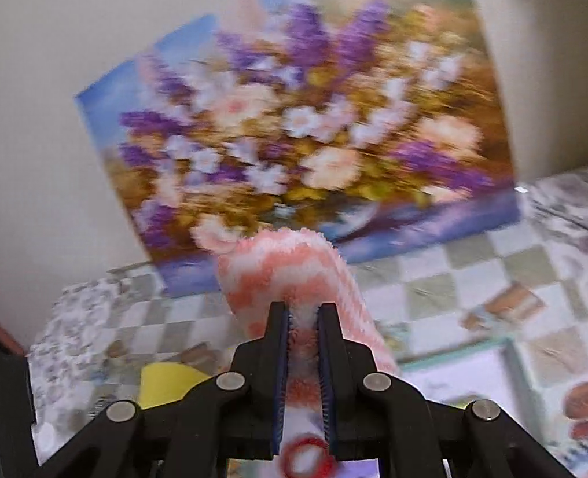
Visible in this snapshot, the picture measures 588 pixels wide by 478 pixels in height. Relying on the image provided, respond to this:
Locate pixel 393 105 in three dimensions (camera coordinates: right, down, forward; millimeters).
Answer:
(121, -161, 398)

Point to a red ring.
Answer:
(305,458)

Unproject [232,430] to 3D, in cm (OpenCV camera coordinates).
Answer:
(-1.3, 4.1, 6.8)

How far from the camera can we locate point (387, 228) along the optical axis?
47.3cm

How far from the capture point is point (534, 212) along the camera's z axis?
424 mm

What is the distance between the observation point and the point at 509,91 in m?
0.41

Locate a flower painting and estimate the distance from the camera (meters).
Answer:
(304,134), 0.438 meters

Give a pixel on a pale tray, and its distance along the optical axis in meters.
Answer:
(454, 360), 0.330 meters

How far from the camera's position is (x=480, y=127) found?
1.260 feet

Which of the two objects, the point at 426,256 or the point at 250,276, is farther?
the point at 426,256

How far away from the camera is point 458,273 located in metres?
0.42

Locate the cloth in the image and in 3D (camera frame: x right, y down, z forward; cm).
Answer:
(291, 274), at (-0.1, 1.3, 13.2)

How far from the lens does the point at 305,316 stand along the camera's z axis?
4.81 inches

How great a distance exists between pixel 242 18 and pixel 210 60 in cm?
7.0

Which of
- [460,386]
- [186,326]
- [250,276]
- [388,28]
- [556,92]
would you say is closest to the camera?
[250,276]

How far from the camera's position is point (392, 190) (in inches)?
17.61

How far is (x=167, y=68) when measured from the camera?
428mm

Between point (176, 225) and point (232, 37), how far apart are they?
300mm

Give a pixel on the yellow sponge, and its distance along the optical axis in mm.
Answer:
(164, 380), 235 mm

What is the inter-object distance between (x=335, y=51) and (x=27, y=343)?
1734mm

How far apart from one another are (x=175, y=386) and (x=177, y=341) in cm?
33.0

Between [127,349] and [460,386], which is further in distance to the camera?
[127,349]
